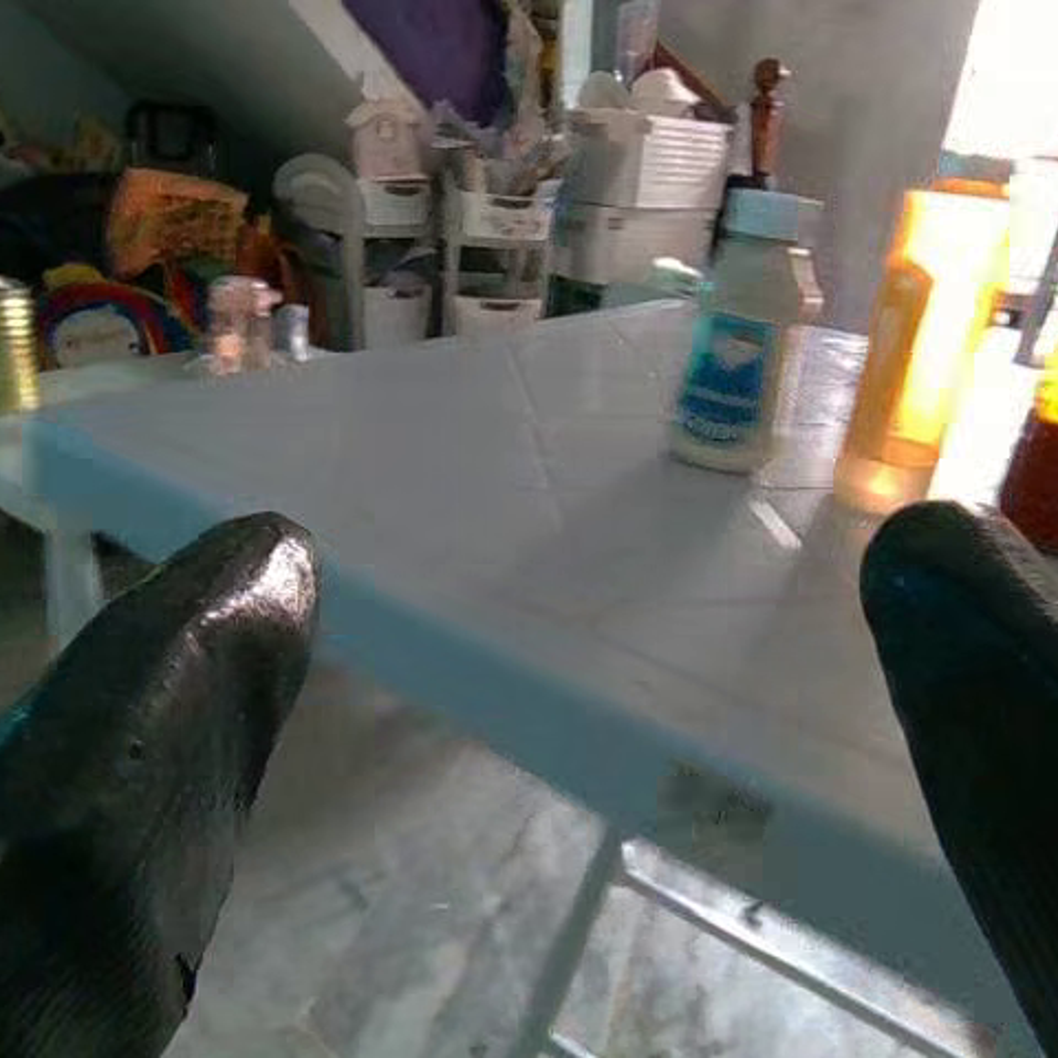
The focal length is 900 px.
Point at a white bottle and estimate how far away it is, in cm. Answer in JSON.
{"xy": [763, 296], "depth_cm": 42.0}
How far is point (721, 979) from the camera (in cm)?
102.8
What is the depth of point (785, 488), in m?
0.443
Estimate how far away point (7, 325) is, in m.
1.216
